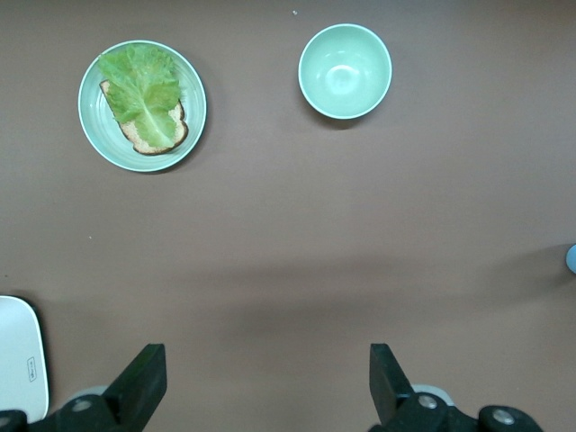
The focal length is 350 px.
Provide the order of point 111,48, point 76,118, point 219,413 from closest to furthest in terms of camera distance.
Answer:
point 111,48 → point 76,118 → point 219,413

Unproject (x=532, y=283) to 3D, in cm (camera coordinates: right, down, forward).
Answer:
(40.9, 10.9, 58.6)

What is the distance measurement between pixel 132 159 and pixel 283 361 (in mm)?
421

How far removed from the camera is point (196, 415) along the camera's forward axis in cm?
61.2

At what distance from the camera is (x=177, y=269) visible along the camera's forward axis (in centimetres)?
58.8

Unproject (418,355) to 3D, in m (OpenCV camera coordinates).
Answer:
(0.220, 0.235, 0.599)

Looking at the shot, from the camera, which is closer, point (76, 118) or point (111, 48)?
point (111, 48)

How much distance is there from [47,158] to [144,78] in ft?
0.72

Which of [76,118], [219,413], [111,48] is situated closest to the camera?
[111,48]

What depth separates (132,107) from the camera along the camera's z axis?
530 millimetres

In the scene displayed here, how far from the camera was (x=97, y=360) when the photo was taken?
0.60 m

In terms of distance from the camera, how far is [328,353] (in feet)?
1.97

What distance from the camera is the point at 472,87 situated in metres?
0.56

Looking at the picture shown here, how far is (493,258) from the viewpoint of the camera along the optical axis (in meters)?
0.58

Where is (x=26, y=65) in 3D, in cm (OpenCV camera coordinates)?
(-42.6, -24.9, 55.8)

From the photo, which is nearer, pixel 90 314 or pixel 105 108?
pixel 105 108

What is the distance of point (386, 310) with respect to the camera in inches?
23.30

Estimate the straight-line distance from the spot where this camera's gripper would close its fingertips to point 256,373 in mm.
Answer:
487

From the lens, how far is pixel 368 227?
57.9 centimetres

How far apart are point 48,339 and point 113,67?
0.47 meters

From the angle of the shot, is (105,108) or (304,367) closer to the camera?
(105,108)

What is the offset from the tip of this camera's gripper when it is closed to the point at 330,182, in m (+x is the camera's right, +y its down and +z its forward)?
(0.076, -0.124, 0.408)

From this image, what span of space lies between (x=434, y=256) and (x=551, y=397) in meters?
0.33

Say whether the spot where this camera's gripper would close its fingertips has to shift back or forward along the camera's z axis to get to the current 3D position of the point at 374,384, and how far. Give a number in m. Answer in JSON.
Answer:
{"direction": "back", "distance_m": 0.023}

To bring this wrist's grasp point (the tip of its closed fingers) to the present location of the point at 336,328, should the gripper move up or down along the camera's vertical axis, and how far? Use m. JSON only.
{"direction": "down", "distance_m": 0.124}

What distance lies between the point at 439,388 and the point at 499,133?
443 mm

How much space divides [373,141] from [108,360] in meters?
0.59
